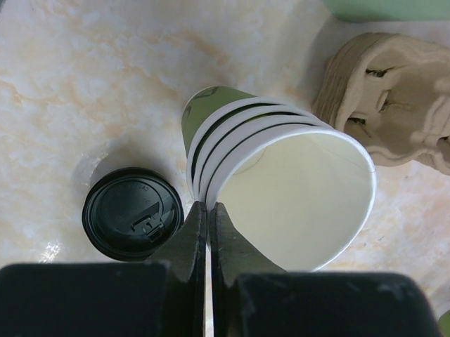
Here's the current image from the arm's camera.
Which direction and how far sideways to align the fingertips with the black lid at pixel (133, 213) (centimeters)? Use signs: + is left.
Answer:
+7.4
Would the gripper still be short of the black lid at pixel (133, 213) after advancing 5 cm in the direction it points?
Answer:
Yes.
